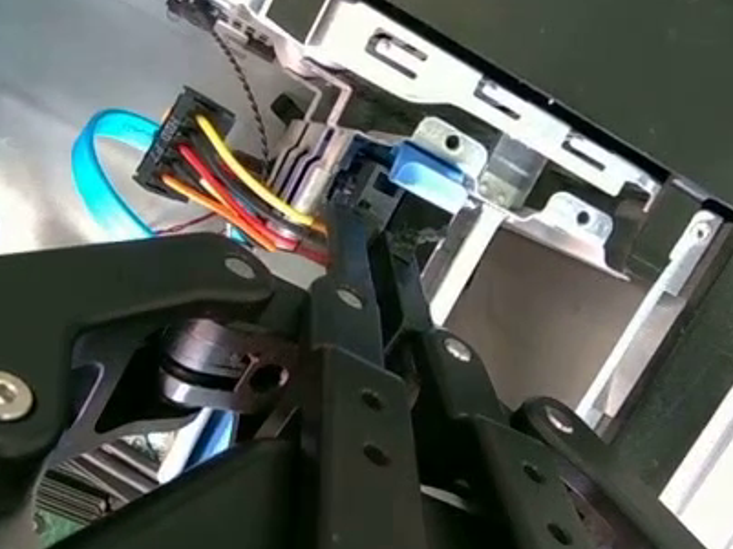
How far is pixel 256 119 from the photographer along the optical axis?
304mm

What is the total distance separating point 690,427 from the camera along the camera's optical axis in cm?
17.0

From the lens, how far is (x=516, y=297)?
26.8cm

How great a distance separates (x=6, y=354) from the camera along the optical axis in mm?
72

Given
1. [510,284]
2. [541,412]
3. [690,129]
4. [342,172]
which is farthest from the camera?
[510,284]

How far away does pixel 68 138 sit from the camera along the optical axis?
292 millimetres

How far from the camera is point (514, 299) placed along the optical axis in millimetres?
269

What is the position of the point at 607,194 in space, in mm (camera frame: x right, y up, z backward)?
(53, 18, -167)

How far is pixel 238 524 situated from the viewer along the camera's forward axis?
72 mm

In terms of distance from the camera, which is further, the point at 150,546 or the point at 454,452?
the point at 454,452

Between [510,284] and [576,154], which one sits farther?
[510,284]

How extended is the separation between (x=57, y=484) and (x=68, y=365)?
25.3 cm

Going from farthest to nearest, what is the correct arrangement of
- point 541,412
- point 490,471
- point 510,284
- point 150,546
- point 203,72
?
point 203,72
point 510,284
point 541,412
point 490,471
point 150,546

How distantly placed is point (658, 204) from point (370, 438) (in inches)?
4.19

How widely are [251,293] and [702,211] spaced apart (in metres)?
0.11

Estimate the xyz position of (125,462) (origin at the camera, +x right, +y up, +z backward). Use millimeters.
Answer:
(-82, -64, -236)

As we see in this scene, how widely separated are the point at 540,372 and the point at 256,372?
134mm

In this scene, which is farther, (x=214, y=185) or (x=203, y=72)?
(x=203, y=72)

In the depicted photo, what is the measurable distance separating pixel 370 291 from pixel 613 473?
0.05 meters

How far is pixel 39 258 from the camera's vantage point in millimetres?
89

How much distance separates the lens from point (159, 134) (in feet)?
0.52

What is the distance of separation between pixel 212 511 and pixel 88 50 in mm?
261

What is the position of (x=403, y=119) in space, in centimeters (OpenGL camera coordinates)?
(0.8, 3.5, -16.7)
